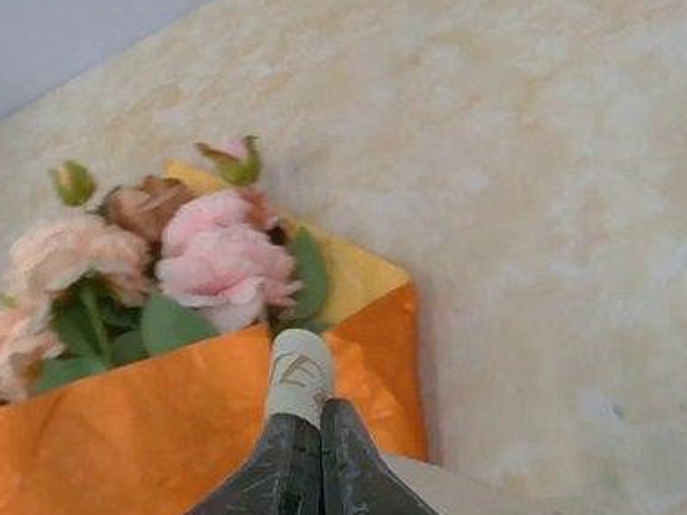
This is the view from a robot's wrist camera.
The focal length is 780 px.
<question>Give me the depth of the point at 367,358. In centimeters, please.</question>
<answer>Approx. 35.3 cm.</answer>
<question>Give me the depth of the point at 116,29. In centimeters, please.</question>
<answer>Approx. 64.7 cm.</answer>
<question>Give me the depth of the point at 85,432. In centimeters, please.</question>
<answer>Approx. 39.4 cm.</answer>
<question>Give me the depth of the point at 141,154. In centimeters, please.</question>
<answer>Approx. 58.1 cm.</answer>
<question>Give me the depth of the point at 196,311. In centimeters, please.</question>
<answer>Approx. 38.5 cm.</answer>
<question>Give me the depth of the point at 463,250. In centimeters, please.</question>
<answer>Approx. 40.0 cm.</answer>
